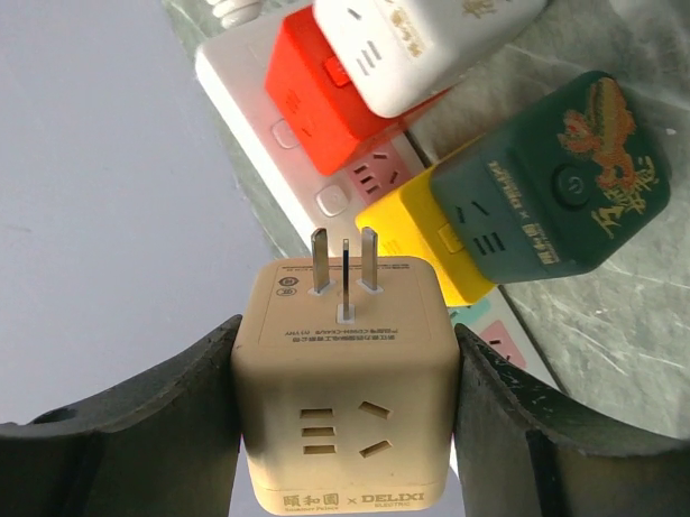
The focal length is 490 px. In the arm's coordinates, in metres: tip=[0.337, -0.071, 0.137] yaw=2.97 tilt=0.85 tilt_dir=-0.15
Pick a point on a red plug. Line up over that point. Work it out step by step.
Red plug: pixel (334, 123)
Where the gripper would land: (496, 227)
Error right in the picture: about -0.084 m
Error up in the picture: about 0.004 m
Picture right, in the arm's axes = (cos(yaw), sin(yaw)) = (cos(2.97), sin(2.97)) = (-0.985, 0.171)
Picture up, in the arm's axes = (-sin(yaw), cos(yaw)) = (-0.171, -0.985)
Move = error right * picture right + error up * picture up = -0.084 * (-0.985, 0.171) + 0.004 * (-0.171, -0.985) = (0.082, -0.018) m
Goal = tip + move = (0.337, -0.071) + (0.082, -0.018) = (0.419, -0.089) m
Distance to move = sqrt(0.082^2 + (-0.018)^2) = 0.084 m
Already lined up (within 0.02 m)? 0.084 >= 0.02, so no
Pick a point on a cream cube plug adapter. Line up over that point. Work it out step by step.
Cream cube plug adapter: pixel (345, 358)
Where the gripper would land: (496, 227)
Error right in the picture: about 0.019 m, ignoring height (the point only appears left of the landing spot because of the viewpoint)
Error up in the picture: about 0.028 m, ignoring height (the point only appears below the landing spot because of the viewpoint)
Picture right, in the arm's axes = (cos(yaw), sin(yaw)) = (cos(2.97), sin(2.97)) = (-0.985, 0.171)
Picture up, in the arm's axes = (-sin(yaw), cos(yaw)) = (-0.171, -0.985)
Move = error right * picture right + error up * picture up = 0.019 * (-0.985, 0.171) + 0.028 * (-0.171, -0.985) = (-0.024, -0.024) m
Goal = tip + move = (0.337, -0.071) + (-0.024, -0.024) = (0.313, -0.095) m
Distance to move = sqrt((-0.024)^2 + (-0.024)^2) = 0.034 m
Already lined up (within 0.02 m)? 0.034 >= 0.02, so no
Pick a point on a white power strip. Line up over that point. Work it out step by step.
White power strip: pixel (321, 201)
Where the gripper would land: (496, 227)
Error right in the picture: about -0.097 m
Error up in the picture: about -0.049 m, ignoring height (the point only appears above the landing spot because of the viewpoint)
Picture right, in the arm's axes = (cos(yaw), sin(yaw)) = (cos(2.97), sin(2.97)) = (-0.985, 0.171)
Picture up, in the arm's axes = (-sin(yaw), cos(yaw)) = (-0.171, -0.985)
Move = error right * picture right + error up * picture up = -0.097 * (-0.985, 0.171) + (-0.049) * (-0.171, -0.985) = (0.104, 0.032) m
Goal = tip + move = (0.337, -0.071) + (0.104, 0.032) = (0.441, -0.039) m
Distance to move = sqrt(0.104^2 + 0.032^2) = 0.109 m
Already lined up (within 0.02 m)? 0.109 >= 0.02, so no
